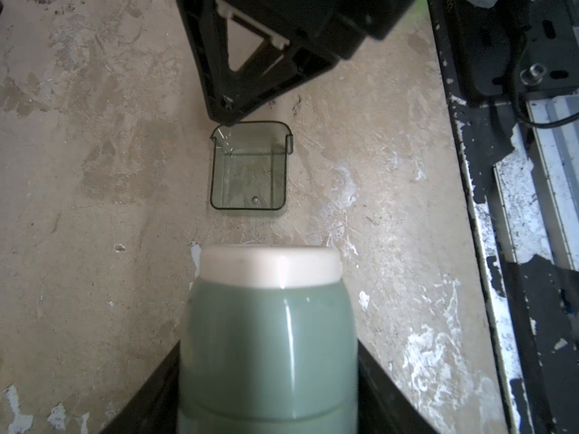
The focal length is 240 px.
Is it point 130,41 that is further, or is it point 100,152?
point 130,41

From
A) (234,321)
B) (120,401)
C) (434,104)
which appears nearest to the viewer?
(234,321)

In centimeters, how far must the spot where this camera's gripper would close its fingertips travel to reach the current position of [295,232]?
9.0

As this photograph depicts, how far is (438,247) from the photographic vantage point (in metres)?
0.169

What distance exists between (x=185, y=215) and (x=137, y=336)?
87 mm

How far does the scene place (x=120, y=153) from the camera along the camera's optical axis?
19.7 cm

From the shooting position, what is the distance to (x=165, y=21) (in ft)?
0.738

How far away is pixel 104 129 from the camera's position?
0.667 ft

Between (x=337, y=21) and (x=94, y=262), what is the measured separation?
0.215 m

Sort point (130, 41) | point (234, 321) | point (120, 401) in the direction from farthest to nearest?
point (130, 41) > point (120, 401) > point (234, 321)

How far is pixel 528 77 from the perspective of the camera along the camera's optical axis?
18.0 centimetres

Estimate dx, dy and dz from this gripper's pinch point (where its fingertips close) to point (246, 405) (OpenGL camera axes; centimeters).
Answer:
(-0.3, 0.6, 3.7)

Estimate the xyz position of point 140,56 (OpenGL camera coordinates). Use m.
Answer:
(-0.142, 0.143, -0.218)

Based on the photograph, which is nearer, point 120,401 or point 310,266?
point 310,266

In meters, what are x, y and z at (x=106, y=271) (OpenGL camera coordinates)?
(-0.141, -0.039, -0.177)

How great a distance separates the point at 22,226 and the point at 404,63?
340mm

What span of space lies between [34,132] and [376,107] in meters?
0.305

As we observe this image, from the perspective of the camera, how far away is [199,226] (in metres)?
0.180

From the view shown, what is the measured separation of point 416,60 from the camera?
0.653 feet

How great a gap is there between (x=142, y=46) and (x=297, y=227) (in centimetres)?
22.1

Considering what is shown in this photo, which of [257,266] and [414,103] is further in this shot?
[414,103]

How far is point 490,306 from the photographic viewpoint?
0.160 meters

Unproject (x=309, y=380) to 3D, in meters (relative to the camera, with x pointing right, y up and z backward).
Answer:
(0.005, -0.038, -0.062)

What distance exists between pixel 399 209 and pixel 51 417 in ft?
0.906

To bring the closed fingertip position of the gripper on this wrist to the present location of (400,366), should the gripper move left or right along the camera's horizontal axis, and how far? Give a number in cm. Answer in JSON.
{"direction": "right", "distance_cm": 7.4}

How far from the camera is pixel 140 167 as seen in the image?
7.61 inches

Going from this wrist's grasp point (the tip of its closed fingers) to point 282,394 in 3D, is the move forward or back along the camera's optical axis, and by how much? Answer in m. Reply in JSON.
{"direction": "back", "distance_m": 0.036}
